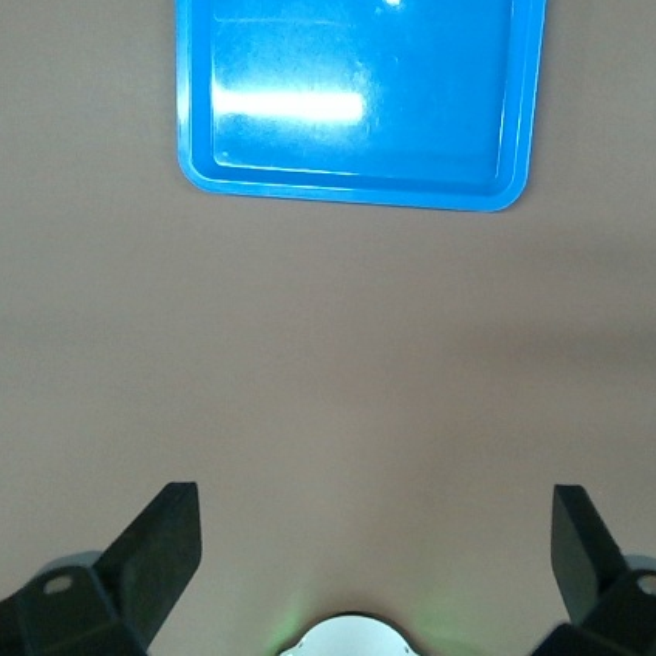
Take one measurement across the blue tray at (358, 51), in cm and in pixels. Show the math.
Actual span ≈ 33.5 cm
Edges: (177, 61), (539, 61)
Apparent span = 539 - 177 = 362 px
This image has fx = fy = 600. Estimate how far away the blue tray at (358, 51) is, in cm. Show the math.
Distance from the camera = focal length × actual span / apparent span = 600 × 33.5 / 362 = 55.5 cm
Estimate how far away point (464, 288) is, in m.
0.617
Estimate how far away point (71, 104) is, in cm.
58.3
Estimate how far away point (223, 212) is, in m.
0.604
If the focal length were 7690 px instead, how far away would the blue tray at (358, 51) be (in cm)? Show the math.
Distance from the camera = focal length × actual span / apparent span = 7690 × 33.5 / 362 = 711.6 cm
